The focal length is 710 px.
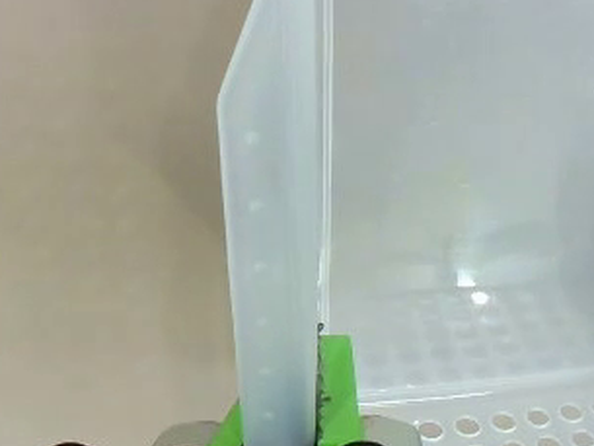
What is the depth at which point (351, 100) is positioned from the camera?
0.621ft

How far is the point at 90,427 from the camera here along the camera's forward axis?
276 millimetres

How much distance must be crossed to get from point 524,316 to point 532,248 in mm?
29

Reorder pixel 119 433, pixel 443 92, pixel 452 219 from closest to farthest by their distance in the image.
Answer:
1. pixel 443 92
2. pixel 452 219
3. pixel 119 433

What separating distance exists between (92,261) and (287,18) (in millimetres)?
162

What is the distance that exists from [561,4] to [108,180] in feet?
0.470

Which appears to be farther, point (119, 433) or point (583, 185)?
point (119, 433)

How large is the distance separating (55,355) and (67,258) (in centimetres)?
4.8

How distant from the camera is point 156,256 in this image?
0.748ft

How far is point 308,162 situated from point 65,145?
0.434 feet

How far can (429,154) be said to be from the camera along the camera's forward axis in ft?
0.654

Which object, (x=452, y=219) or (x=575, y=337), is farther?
(x=575, y=337)

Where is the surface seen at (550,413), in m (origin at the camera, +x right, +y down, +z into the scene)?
(0.086, 0.065, 0.224)

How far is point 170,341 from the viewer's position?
24.8cm

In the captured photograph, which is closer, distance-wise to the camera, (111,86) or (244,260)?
(244,260)

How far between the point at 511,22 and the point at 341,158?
61 millimetres

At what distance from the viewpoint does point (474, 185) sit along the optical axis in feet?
0.677

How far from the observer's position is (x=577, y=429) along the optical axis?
0.209 m

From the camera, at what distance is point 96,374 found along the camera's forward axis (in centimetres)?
25.9

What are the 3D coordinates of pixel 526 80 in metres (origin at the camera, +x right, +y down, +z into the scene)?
(0.064, -0.039, 0.188)

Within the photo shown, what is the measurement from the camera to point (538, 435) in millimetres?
209

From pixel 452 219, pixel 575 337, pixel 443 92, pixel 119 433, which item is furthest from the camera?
pixel 119 433

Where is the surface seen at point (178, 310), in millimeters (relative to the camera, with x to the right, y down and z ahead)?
(-41, 30, 240)
